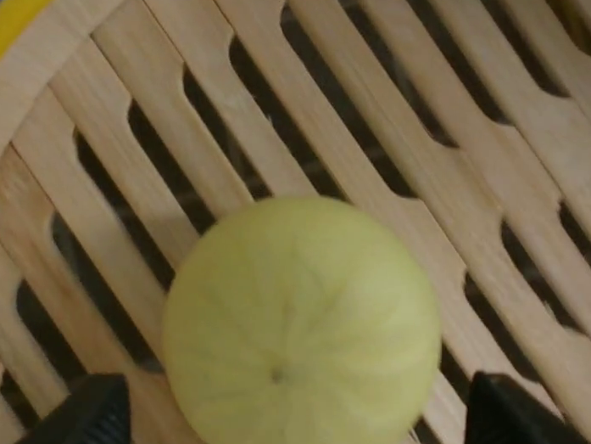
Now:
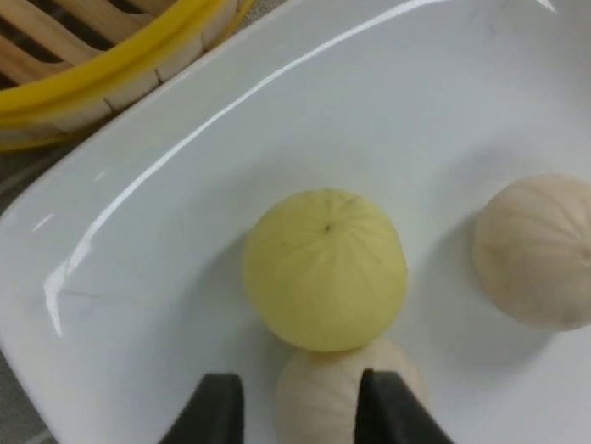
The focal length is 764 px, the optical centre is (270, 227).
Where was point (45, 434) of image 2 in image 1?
out of view
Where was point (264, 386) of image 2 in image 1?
out of view
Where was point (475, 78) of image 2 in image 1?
out of view
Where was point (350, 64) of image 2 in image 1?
out of view
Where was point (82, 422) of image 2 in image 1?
out of view
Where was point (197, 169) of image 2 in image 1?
out of view
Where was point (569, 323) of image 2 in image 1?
out of view
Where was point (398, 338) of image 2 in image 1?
out of view
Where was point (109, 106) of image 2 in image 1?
out of view
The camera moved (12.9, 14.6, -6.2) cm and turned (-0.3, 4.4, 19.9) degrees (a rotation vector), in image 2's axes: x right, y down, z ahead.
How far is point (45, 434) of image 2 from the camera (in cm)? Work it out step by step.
Same point in image 1: out of view, so can't triangulate
Depth by eye ≈ 26.4 cm
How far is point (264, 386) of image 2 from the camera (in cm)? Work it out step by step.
Same point in image 1: out of view, so can't triangulate
Depth by eye ≈ 26.7 cm
